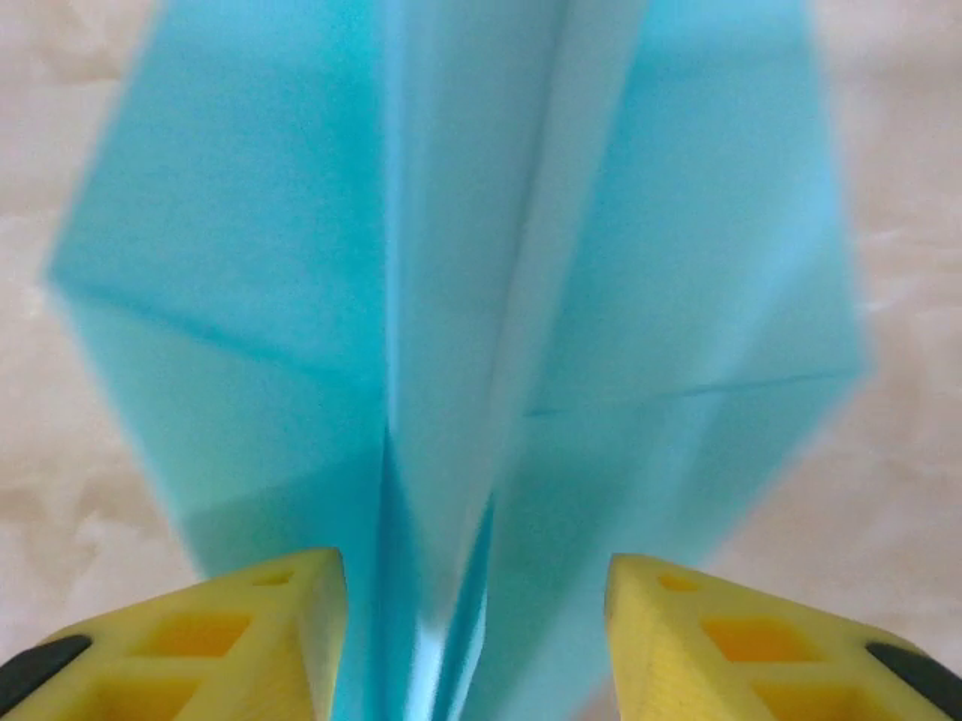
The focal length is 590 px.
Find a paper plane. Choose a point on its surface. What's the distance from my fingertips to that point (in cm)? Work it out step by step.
Where the fingertips would meet: pixel (476, 581), depth ~ 9.4 cm
Paper plane: pixel (453, 271), depth ~ 10.3 cm
Forward = object depth - fingertip depth = 10.3 - 9.4 = 0.9 cm
Right of the fingertips ~ -0.4 cm
Down from the fingertips ~ -5.1 cm
Distance = sqrt(forward**2 + right**2 + down**2) = sqrt(0.9**2 + (-0.4)**2 + (-5.1)**2) = 5.2 cm
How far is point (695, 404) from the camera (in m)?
0.109
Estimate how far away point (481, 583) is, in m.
0.112
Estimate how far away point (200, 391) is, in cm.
10.3
